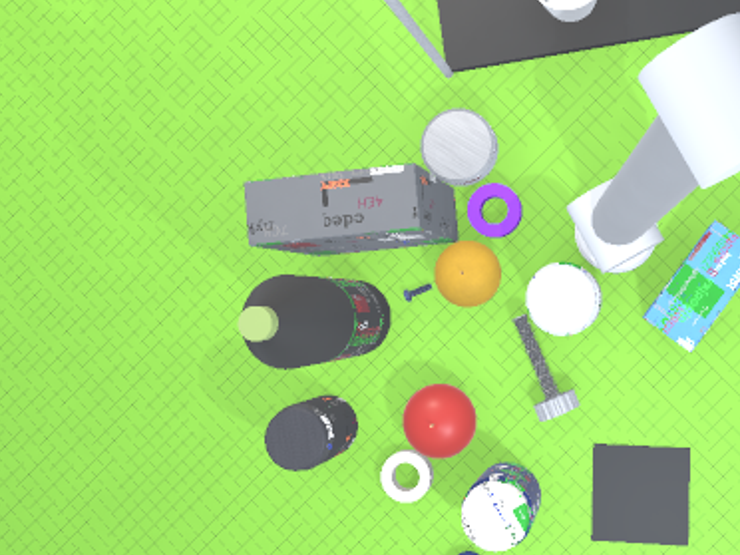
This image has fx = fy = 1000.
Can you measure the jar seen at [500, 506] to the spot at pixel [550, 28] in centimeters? 52.6
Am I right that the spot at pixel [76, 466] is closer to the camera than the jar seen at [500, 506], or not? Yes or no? no
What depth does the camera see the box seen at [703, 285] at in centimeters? 99.3
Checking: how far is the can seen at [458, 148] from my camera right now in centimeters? 110.7
